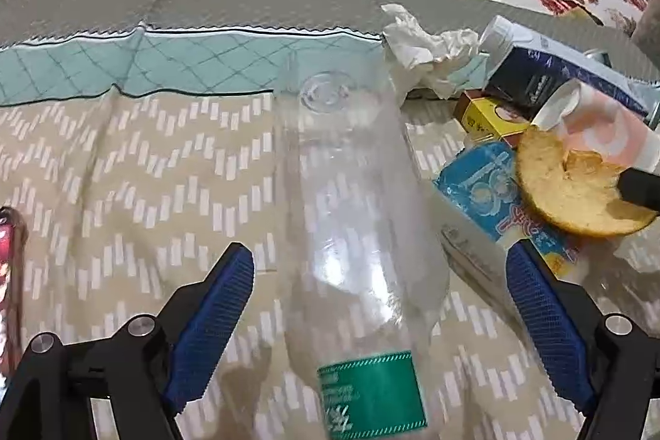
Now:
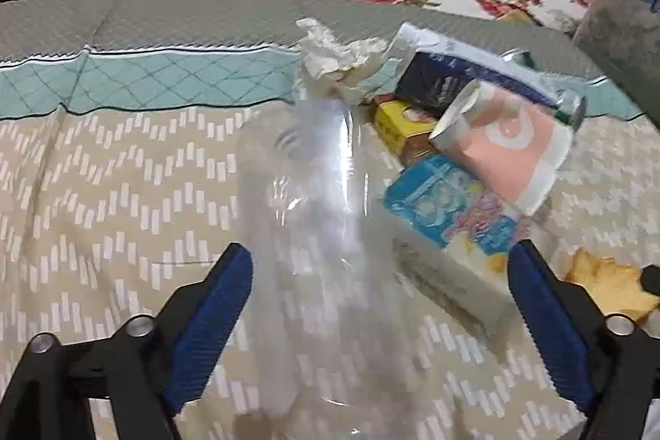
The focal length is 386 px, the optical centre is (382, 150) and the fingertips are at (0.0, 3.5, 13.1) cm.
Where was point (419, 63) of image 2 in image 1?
[515, 59]
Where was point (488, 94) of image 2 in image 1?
[588, 97]
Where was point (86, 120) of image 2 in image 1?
[144, 103]
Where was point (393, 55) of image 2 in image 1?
[483, 49]
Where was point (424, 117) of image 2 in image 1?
[515, 116]
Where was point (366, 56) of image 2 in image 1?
[459, 48]
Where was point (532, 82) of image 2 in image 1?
[622, 85]
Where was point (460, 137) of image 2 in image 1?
[560, 141]
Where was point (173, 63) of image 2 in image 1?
[241, 45]
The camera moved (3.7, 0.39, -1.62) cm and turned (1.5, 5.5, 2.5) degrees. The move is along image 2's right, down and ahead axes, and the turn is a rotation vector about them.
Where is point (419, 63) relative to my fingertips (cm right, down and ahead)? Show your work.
In image 1: (515, 59)
Lens distortion: too large to triangulate
Depth by eye ~ 27.0 cm
Right of the camera = (x - centre x) * depth / focal length = (419 - 382) * 27.0 / 386 = 2.6 cm
Down from the camera = (y - centre y) * depth / focal length = (63 - 150) * 27.0 / 386 = -6.1 cm
From the fingertips = (right, down, depth) - fingertips = (2.6, -6.1, 27.0) - (0.0, 3.5, 13.1) = (2.6, -9.6, 13.9) cm
Between the fingers? no
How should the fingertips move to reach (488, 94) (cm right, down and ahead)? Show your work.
In image 1: (588, 97)
Lens distortion: too large to triangulate
Depth by eye ~ 23.9 cm
Right of the camera ~ 6.8 cm
Down from the camera ~ -3.6 cm
From the fingertips = (right, down, depth) - fingertips = (6.8, -3.6, 23.9) - (0.0, 3.5, 13.1) = (6.8, -7.1, 10.8) cm
Between the fingers? no
